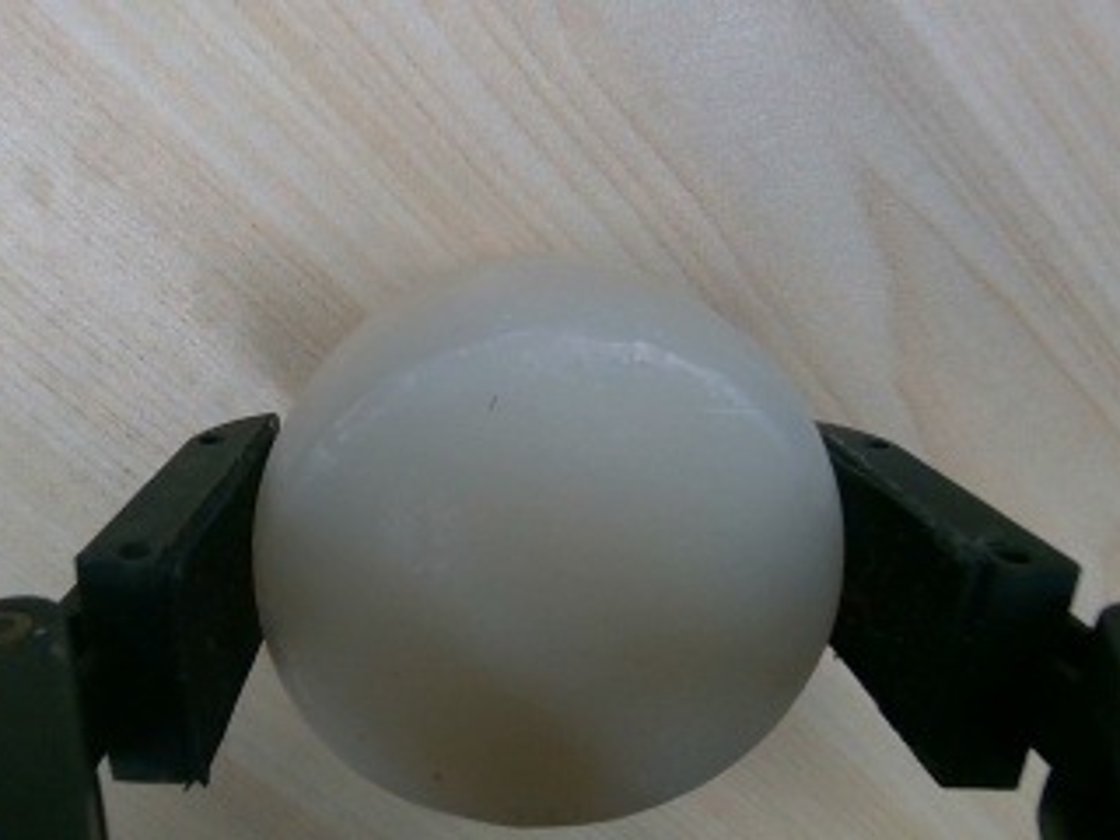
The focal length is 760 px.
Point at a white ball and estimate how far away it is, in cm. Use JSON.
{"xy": [547, 540], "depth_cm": 7.6}
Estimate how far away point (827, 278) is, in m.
0.122
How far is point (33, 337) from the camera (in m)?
0.118
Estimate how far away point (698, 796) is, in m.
0.154
